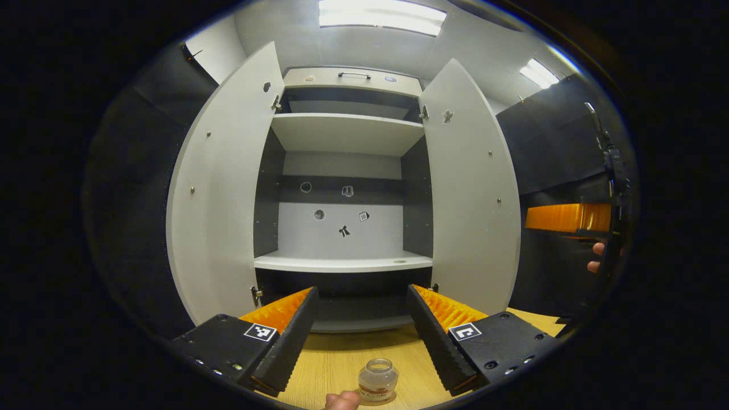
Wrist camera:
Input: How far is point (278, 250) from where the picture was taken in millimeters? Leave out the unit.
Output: 602
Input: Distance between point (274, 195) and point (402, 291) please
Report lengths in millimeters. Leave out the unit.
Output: 619
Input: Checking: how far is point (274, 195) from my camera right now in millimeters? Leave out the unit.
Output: 563
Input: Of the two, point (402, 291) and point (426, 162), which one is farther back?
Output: point (402, 291)
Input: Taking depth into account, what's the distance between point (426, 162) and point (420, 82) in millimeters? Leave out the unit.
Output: 389
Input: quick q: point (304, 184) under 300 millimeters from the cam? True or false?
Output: false
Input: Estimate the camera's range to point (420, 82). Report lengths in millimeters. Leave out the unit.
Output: 519
